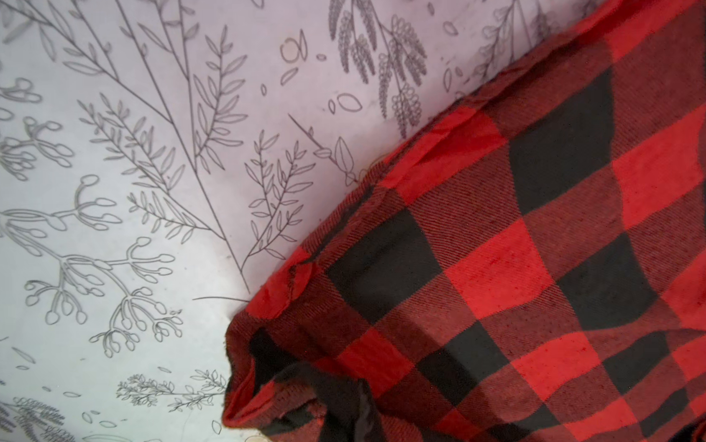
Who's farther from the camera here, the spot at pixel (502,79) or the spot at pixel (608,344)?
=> The spot at pixel (608,344).
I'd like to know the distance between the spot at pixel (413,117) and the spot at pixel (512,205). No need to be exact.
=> Around 0.05m.
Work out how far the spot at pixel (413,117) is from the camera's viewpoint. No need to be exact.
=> Around 0.10m.
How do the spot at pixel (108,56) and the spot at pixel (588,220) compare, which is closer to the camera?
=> The spot at pixel (108,56).
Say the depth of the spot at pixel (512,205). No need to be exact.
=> Around 0.11m.
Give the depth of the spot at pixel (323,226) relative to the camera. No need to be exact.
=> Around 0.11m.
